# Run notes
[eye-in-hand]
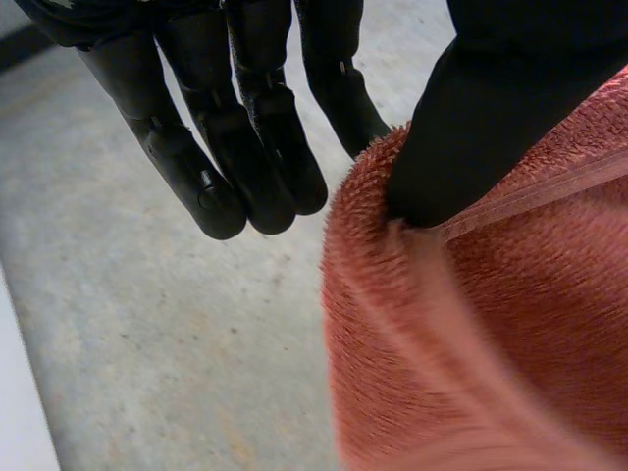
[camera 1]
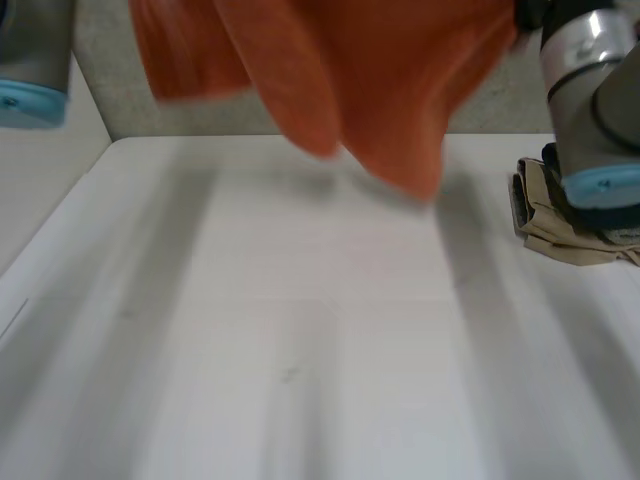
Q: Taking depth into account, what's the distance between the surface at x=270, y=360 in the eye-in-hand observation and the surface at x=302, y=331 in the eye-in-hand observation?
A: 0.064 m.
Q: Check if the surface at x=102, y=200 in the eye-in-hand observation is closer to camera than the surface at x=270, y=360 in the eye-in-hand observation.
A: No.
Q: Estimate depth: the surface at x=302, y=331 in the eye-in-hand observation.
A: 0.588 m.
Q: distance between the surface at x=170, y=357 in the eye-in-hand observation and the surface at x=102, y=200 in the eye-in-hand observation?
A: 0.384 m.
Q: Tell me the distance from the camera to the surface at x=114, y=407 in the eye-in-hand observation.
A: 0.576 m.
